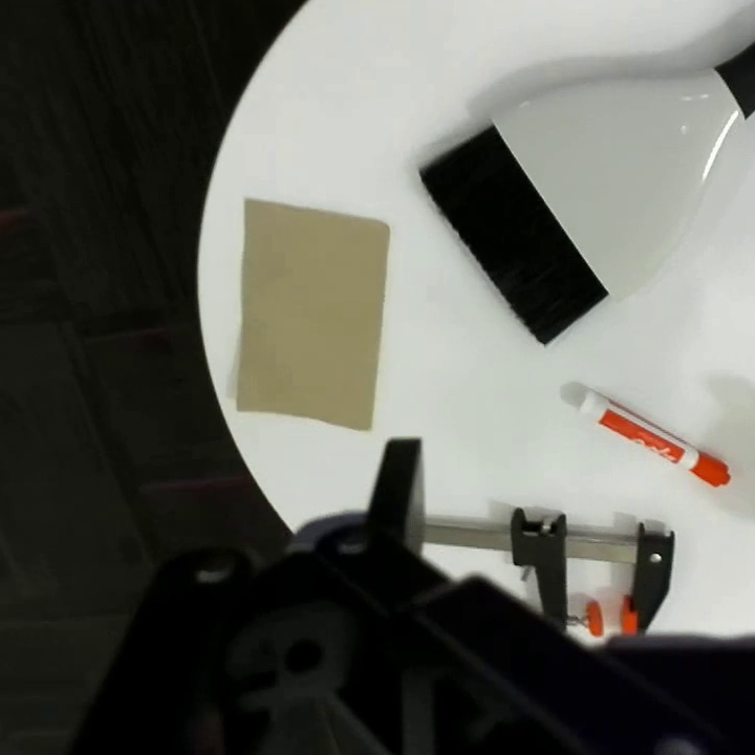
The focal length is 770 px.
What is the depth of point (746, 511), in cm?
57.7
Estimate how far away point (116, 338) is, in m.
1.320
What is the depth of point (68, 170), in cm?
121.5
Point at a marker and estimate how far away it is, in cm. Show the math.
Location: (590, 402)
Edges: (563, 389), (729, 481)
Size in the image = sqrt((729 - 563)**2 + (481 - 389)**2) = 190 px
Real size ~ 13.8 cm
Distance = focal length * real size / size in the image = 770 * 13.8 / 190 = 55.9 cm
